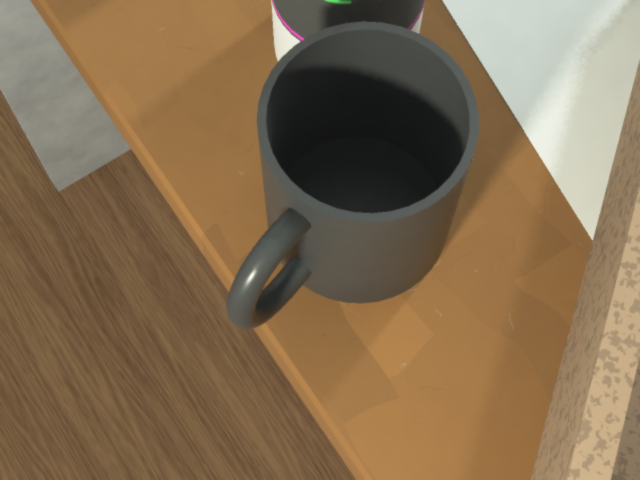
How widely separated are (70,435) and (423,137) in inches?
38.78

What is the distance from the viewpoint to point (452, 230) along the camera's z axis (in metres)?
0.441

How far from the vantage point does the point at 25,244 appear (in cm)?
139.6

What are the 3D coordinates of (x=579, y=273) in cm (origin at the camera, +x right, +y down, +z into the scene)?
(10.1, 1.3, 43.5)

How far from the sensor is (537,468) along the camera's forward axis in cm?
39.9

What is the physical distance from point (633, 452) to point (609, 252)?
0.077 metres

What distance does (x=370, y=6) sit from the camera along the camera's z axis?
391 millimetres

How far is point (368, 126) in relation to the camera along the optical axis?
1.447 feet

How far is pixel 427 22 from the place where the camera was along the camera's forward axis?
47.4 centimetres

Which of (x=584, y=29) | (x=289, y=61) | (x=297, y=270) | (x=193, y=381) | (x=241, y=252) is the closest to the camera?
(x=289, y=61)

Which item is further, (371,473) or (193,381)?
(193,381)

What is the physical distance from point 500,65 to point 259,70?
3.95 inches

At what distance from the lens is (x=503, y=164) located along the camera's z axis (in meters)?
0.451

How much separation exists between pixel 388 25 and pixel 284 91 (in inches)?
1.64

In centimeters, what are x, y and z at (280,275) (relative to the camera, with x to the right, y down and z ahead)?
(-1.4, 1.3, 40.8)

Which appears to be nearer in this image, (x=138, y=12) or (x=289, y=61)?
(x=289, y=61)

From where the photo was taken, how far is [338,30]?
0.373 metres

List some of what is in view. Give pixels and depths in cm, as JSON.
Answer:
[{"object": "mug", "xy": [359, 154], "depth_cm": 44.8}]
